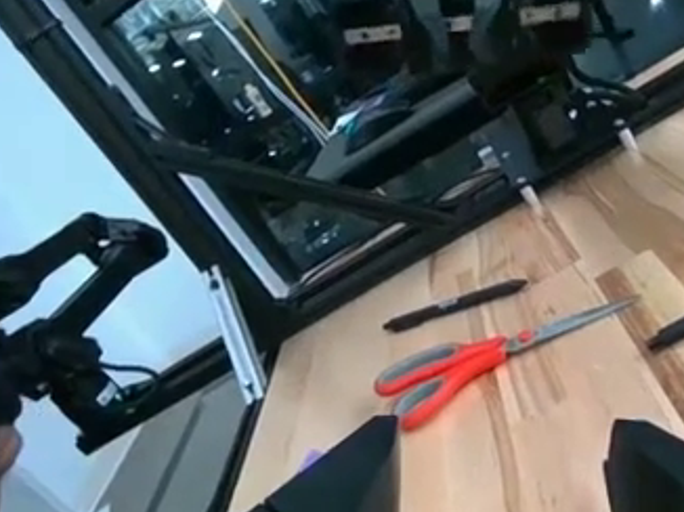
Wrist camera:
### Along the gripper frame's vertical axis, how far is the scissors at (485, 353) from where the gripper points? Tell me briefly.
Move 0.126 metres down.

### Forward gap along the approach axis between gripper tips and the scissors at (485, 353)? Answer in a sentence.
Projected onto the approach axis, the distance from the fingertips to the scissors at (485, 353) comes to 0.338 metres.

